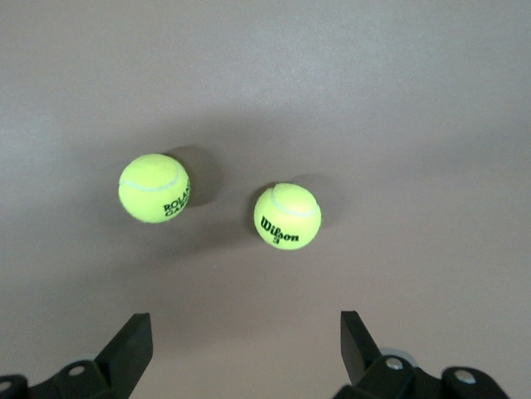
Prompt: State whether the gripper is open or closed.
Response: Open

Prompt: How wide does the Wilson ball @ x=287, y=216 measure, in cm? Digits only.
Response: 6.7

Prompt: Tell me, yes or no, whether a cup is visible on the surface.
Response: No

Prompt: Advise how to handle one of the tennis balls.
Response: Grip its sides; prevent rolling

